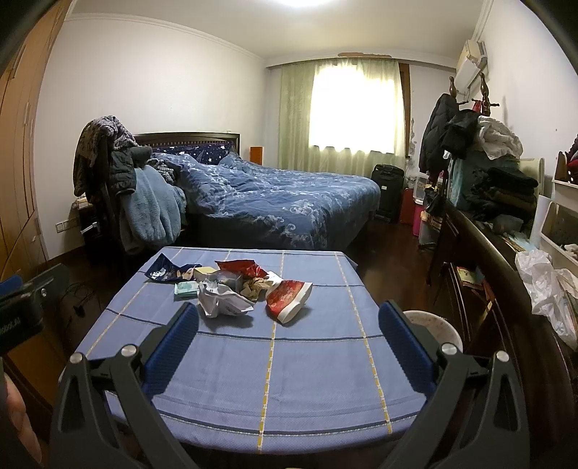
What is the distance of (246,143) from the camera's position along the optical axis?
3.28 meters

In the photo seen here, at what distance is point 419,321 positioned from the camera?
51.1 cm

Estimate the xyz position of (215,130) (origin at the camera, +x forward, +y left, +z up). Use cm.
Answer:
(266.8, 103.0, 150.5)

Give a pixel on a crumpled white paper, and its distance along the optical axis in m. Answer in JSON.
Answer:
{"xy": [222, 301], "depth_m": 0.364}

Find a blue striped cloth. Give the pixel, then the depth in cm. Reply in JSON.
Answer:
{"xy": [311, 364], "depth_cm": 29.0}

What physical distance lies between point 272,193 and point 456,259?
102.1 cm

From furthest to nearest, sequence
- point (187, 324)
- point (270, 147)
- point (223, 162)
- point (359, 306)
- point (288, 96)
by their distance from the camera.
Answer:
point (270, 147) → point (288, 96) → point (223, 162) → point (359, 306) → point (187, 324)

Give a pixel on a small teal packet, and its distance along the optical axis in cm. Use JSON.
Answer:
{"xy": [186, 288], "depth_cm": 42.1}

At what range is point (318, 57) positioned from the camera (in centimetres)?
261.8

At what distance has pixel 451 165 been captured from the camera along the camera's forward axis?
101.4 centimetres

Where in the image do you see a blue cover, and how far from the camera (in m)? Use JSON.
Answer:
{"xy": [282, 202], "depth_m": 0.953}

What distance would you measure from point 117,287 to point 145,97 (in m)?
1.95

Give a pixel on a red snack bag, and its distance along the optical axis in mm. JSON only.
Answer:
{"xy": [287, 297], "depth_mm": 409}

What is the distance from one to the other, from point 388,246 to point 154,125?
9.268 ft

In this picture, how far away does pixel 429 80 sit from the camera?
2.08 metres

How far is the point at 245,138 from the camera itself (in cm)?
321.0

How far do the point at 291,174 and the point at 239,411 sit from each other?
2.26 m

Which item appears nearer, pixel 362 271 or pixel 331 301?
pixel 331 301

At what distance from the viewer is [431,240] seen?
1.91 m

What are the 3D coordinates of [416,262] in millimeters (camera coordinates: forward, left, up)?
(1738, -1118, -205)

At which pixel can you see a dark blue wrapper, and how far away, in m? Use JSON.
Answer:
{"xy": [164, 272], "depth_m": 0.478}

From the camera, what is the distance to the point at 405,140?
8.603 feet
